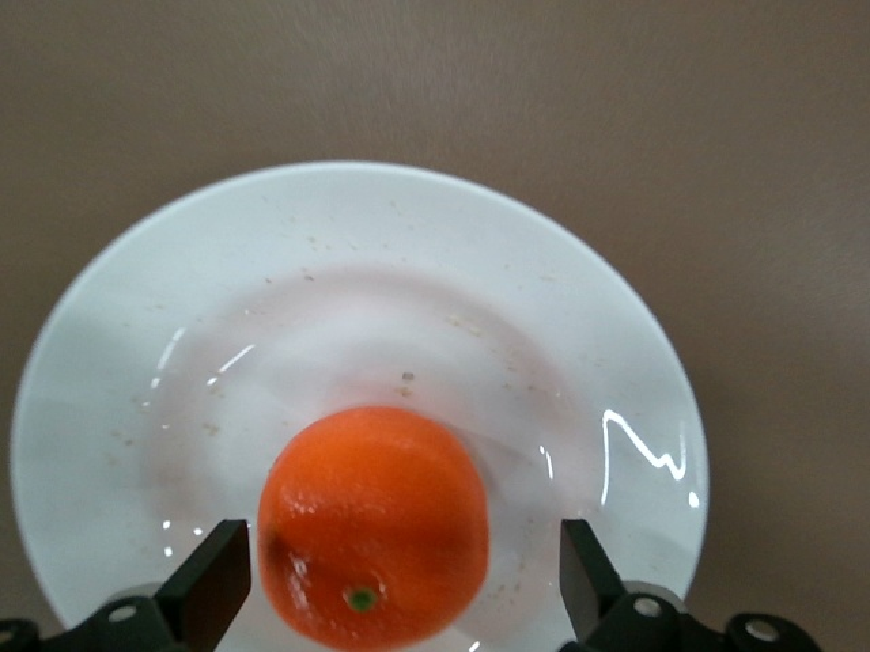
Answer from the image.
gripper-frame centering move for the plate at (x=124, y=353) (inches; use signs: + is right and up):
(-4, 2)
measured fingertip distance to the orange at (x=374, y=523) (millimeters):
21
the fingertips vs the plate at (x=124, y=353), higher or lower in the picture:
lower
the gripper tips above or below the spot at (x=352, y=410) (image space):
below
